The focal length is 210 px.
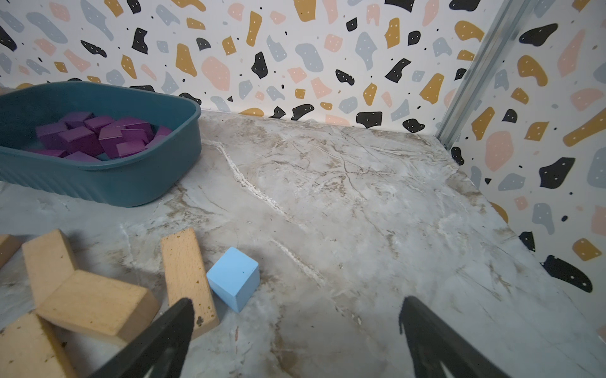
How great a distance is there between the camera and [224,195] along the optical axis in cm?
26.8

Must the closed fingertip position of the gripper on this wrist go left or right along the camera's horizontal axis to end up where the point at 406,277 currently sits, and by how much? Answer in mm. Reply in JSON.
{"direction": "right", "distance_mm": 105}

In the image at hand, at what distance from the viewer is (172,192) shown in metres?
0.262

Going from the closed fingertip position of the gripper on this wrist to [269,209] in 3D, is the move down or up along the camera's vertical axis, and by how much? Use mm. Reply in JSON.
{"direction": "up", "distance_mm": 26}

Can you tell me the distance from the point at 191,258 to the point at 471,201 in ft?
1.182

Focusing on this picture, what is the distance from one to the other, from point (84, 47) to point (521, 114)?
788 mm

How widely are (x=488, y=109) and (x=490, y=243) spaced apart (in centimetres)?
26.8

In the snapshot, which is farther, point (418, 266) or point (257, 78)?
point (257, 78)

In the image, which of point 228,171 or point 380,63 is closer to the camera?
point 228,171

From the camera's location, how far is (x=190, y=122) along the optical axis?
257mm

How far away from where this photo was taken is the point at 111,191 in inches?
8.43

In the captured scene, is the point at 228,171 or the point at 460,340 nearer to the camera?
the point at 460,340

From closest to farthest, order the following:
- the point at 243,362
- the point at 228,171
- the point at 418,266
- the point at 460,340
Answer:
the point at 460,340 < the point at 243,362 < the point at 418,266 < the point at 228,171

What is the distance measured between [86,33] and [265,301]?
1.872ft

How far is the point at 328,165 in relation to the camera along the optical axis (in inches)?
13.20

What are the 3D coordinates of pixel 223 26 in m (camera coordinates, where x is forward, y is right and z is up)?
(0.388, -0.138, 0.276)

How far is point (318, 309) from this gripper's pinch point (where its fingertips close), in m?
0.097

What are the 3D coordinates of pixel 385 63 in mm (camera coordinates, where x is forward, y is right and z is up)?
(410, 167, 224)

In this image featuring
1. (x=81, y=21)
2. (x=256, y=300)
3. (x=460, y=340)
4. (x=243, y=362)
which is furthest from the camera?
(x=81, y=21)

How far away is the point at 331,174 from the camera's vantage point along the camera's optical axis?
1.043 ft

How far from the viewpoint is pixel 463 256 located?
0.759 ft

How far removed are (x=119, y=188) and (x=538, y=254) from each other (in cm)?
52.0

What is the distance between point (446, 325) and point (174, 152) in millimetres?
271

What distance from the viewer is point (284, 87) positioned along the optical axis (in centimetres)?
44.6

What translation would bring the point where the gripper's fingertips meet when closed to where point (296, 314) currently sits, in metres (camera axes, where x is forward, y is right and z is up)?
(0.080, -0.002, -0.047)

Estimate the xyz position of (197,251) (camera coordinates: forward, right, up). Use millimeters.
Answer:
(191, -91, -54)

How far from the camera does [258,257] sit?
209 mm
